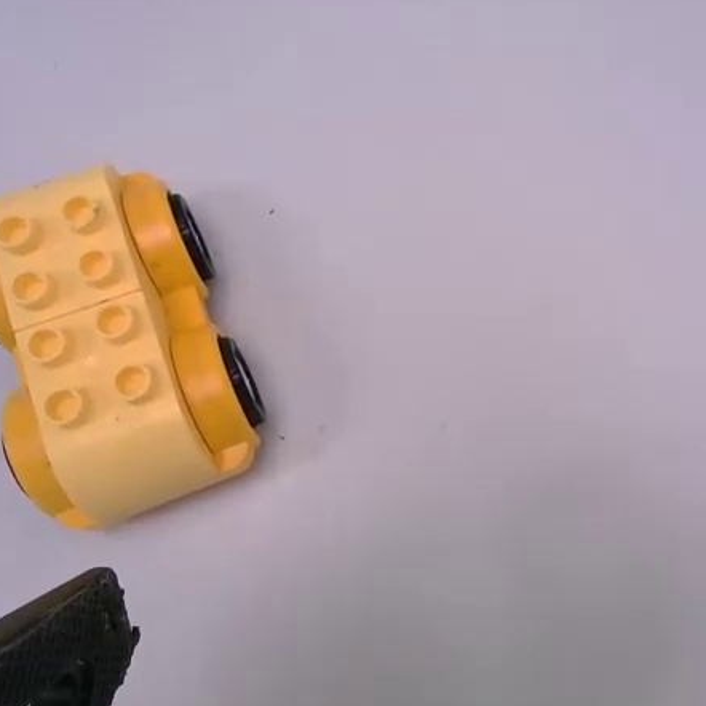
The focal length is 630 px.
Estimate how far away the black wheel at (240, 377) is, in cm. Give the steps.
Physical span ≈ 2.4 cm
Edge pixels: (225, 338), (259, 424)
Span in the image = √((259 − 225)² + (424 − 338)²) = 92 px
Distance = focal length × physical span / span in the image = 630 × 2.4 / 92 = 16.4 cm
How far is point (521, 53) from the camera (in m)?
0.228
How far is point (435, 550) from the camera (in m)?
0.177
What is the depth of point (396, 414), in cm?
18.8
